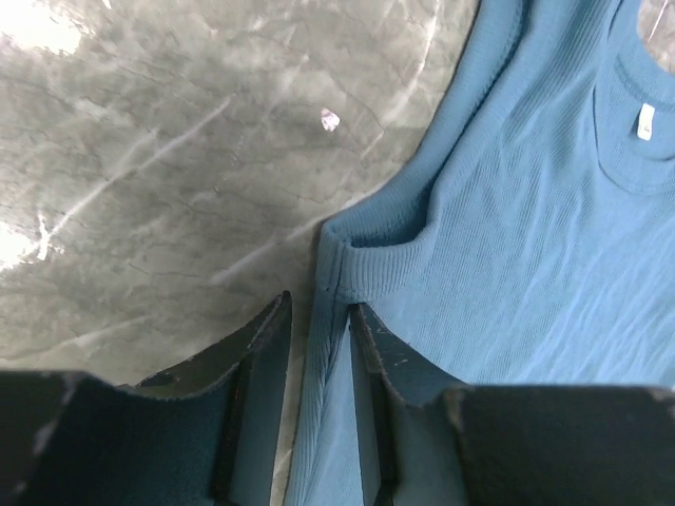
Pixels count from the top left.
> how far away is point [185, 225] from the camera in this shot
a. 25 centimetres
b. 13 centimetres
b
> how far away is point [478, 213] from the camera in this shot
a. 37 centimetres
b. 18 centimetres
b
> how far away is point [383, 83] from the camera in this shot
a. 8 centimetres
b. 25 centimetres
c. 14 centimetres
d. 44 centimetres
c
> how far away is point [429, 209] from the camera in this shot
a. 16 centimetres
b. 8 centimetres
a
